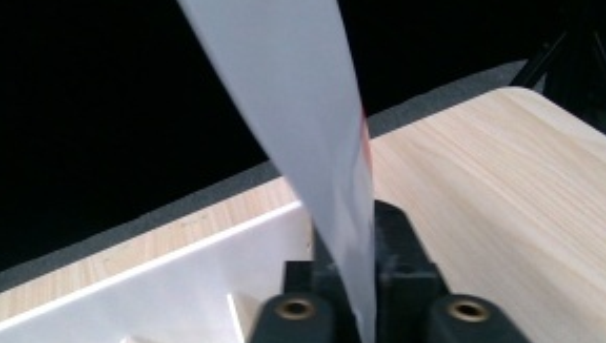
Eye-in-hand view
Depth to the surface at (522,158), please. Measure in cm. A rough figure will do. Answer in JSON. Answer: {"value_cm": 33}
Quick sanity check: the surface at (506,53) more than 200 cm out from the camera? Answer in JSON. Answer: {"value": false}
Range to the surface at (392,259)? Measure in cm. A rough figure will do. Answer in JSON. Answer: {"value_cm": 8}
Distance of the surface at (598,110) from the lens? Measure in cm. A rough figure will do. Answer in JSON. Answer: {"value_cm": 115}
